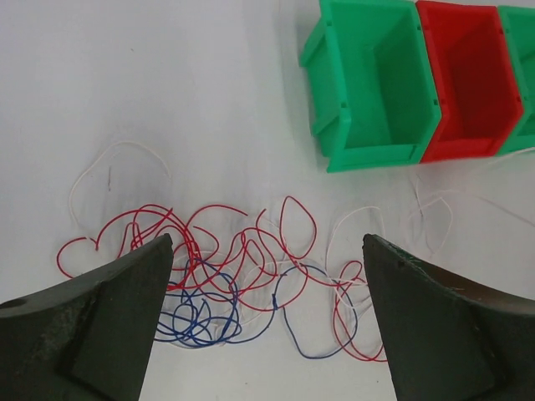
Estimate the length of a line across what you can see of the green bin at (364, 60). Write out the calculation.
True size ≈ 13.2 cm
Edges: (312, 91), (430, 71)
Size in the image = √((430 - 312)² + (91 - 71)²) = 120 px
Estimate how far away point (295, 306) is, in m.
0.351
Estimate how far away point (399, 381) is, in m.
0.106
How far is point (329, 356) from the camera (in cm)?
35.1
